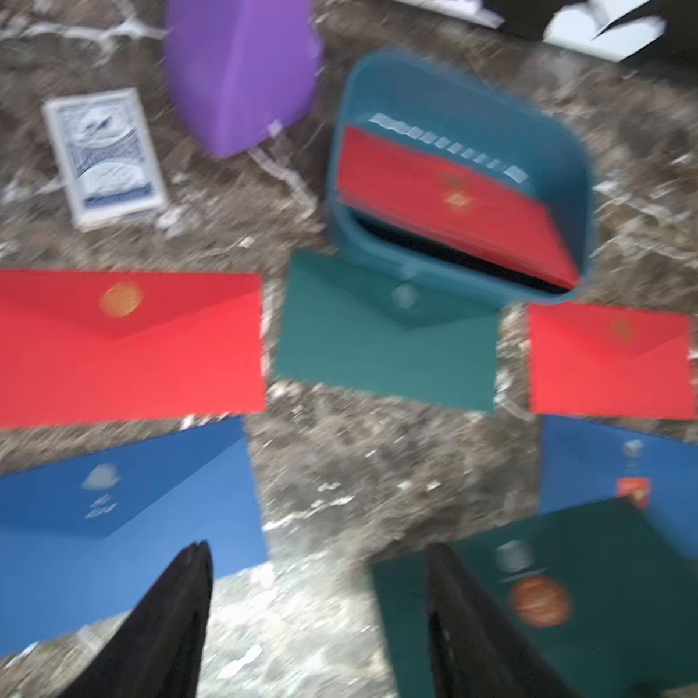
Turning the image 90 degrees clockwise, in which half would the white printed card pack land, bottom or top? Top
Is the white printed card pack's pixel column index in the image lower than the purple pyramid's? Yes
Would a small pan to the right move the purple pyramid closer to the edge of the picture? Yes
